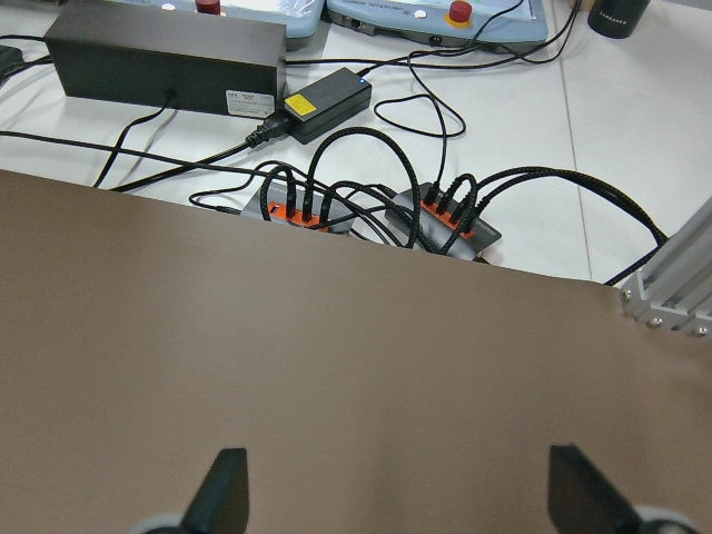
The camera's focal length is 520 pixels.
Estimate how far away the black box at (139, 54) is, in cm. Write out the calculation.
Real size ≈ 22.0 cm
Endpoints: (47, 43), (283, 72)
Size in pixels = √((283 − 47)² + (72 − 43)²) = 238 px
Distance = focal length × real size / size in pixels = 520 × 22.0 / 238 = 48.1 cm
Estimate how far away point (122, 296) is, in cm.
33.5
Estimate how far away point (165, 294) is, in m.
0.340
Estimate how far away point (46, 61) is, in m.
0.527
